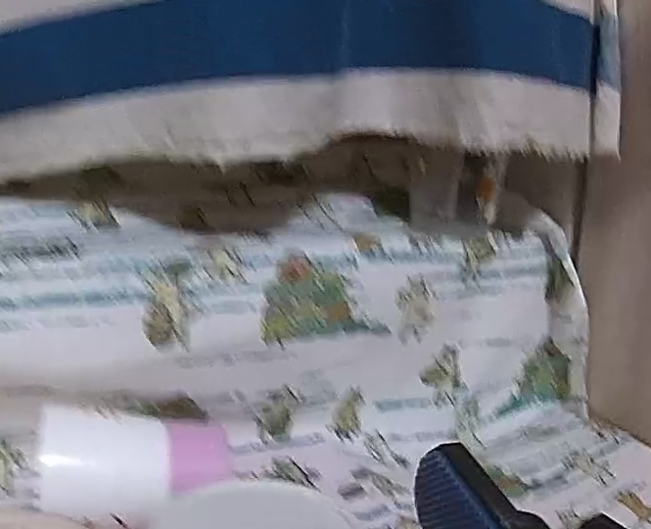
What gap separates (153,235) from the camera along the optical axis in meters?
0.420

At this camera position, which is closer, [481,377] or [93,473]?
[93,473]

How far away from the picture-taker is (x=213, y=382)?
15.78 inches

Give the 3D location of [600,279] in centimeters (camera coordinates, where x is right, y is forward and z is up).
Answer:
(27.6, 55.2, -1.4)

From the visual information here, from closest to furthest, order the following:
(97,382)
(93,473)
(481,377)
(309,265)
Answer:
(93,473)
(97,382)
(309,265)
(481,377)

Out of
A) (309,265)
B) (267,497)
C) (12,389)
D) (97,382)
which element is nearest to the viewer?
(267,497)

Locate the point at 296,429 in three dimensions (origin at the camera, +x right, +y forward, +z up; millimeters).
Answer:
(-20, 466, -130)

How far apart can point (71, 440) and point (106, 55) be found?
0.813 feet

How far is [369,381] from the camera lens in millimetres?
484

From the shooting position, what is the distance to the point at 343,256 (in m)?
0.442

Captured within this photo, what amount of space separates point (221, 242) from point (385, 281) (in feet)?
0.419

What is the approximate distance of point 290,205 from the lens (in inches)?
20.50

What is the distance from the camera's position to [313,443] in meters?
0.459

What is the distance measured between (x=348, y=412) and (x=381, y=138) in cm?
29.4

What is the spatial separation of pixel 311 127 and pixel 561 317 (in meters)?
0.343

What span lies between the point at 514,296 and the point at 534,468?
163 mm

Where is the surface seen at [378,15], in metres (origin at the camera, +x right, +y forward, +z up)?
(0.050, 0.444, 0.191)

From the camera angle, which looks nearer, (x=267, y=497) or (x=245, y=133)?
(x=267, y=497)

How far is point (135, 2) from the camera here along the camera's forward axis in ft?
1.164

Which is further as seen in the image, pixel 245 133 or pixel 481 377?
pixel 481 377

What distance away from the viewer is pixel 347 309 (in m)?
0.445

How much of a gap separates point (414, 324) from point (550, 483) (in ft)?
0.559

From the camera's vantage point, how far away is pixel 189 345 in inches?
15.02
